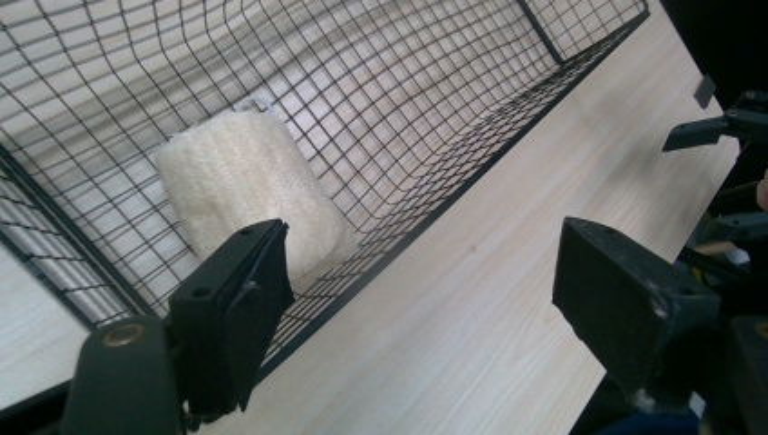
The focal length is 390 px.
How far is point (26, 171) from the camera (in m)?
0.175
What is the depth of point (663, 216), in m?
0.372
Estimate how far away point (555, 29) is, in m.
0.348
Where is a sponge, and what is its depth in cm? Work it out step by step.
Position in the image: (249, 194)
Opposite edges: (190, 245), (310, 167)
Size in pixels = sqrt((310 - 190)**2 + (245 - 167)**2) = 143 px
True size ~ 6.0 cm
Depth = focal length * true size / size in pixels = 390 * 6.0 / 143 = 16.4 cm
